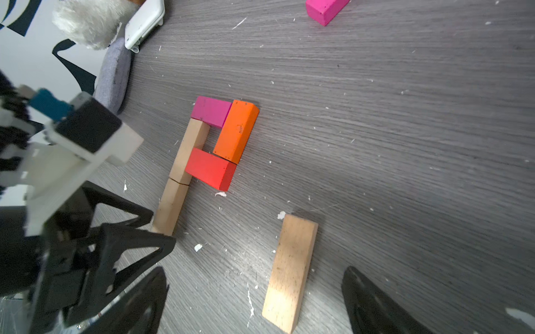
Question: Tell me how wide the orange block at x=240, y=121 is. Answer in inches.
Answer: ~1.2 in

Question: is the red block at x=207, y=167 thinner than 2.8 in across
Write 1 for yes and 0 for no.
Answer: 1

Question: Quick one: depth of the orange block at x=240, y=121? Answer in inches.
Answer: ~7.6 in

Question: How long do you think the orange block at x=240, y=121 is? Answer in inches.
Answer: ~2.3 in

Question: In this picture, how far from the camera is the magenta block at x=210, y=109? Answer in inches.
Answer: ~8.7 in

